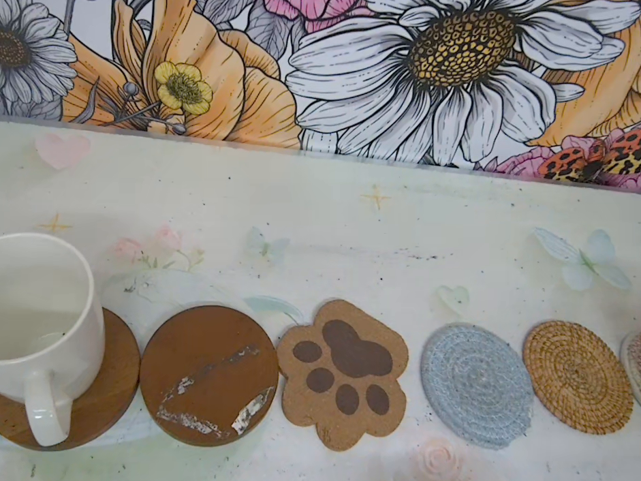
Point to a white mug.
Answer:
[16, 319]

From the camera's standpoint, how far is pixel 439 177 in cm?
57.5

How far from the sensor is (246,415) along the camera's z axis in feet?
1.109

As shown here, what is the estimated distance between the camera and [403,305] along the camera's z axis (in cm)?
44.7

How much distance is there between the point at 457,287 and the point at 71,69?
17.53 inches

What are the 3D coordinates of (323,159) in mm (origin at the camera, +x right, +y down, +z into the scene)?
(2, -86, 545)

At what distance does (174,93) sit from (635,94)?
1.701 ft

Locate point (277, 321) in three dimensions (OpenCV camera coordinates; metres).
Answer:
(-0.040, 0.069, 0.406)

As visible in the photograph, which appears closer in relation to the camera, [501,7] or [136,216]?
[136,216]

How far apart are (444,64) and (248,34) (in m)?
0.204

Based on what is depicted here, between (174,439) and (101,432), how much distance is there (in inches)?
2.02

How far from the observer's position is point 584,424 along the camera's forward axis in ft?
1.347

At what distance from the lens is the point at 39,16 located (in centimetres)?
43.5

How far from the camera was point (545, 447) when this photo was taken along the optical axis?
1.291 ft

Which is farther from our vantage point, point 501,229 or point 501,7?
point 501,229

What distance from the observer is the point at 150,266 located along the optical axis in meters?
0.410

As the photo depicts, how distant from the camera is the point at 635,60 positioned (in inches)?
20.65

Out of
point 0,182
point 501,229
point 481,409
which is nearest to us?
point 481,409
